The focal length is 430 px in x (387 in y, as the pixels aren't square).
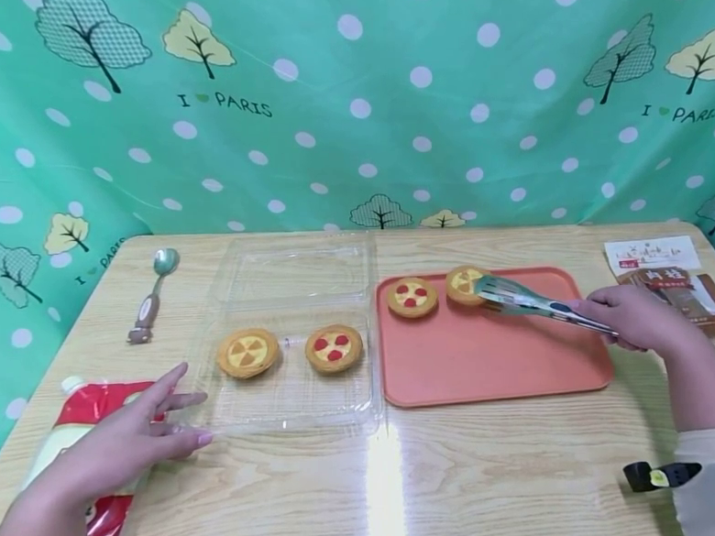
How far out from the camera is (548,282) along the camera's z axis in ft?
2.05

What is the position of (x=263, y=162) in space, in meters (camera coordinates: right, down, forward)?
(-0.133, -0.168, 0.641)

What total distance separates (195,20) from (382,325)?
0.45 meters

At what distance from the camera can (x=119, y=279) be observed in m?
0.72

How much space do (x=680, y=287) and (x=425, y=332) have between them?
0.40 m

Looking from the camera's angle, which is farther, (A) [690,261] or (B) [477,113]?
(A) [690,261]

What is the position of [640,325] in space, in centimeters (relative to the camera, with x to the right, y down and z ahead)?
(29.3, 6.7, 40.7)

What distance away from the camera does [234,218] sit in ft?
2.46

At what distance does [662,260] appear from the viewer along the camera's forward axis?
0.62 metres

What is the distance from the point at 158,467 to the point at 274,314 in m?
0.23

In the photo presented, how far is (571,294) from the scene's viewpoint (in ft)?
1.96

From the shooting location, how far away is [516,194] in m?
0.66

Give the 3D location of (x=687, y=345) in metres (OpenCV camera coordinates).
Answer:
(0.314, 0.083, 0.367)

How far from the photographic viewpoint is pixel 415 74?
0.50 m

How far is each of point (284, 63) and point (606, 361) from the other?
0.58m

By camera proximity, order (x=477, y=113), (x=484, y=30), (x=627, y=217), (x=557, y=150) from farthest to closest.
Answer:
(x=627, y=217) > (x=557, y=150) > (x=477, y=113) > (x=484, y=30)

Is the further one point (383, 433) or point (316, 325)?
point (316, 325)

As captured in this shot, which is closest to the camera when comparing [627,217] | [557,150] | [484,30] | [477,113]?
[484,30]

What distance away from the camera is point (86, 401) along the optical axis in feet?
1.89

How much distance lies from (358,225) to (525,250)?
0.938 feet

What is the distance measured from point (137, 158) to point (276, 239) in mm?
228

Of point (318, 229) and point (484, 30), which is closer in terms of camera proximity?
point (484, 30)

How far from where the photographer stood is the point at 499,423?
0.50 m
